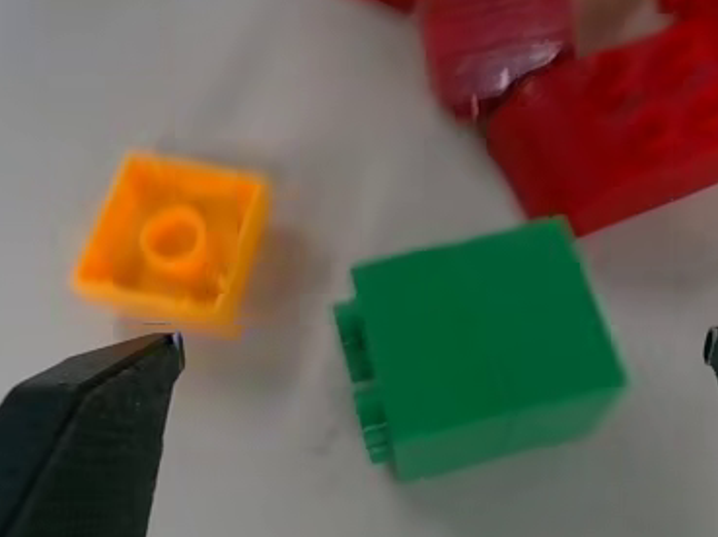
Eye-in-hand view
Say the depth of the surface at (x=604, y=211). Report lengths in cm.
Roughly 15.2cm from the viewpoint.
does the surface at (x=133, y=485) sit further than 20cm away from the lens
no
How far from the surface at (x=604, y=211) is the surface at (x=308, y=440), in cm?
Around 7.4cm, point to point.
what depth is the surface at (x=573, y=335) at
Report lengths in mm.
Somewhere near 118mm.
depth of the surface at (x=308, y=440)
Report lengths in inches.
It's roughly 5.8in from the lens.
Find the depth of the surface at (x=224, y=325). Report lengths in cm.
The surface at (x=224, y=325) sits about 14.8cm away.
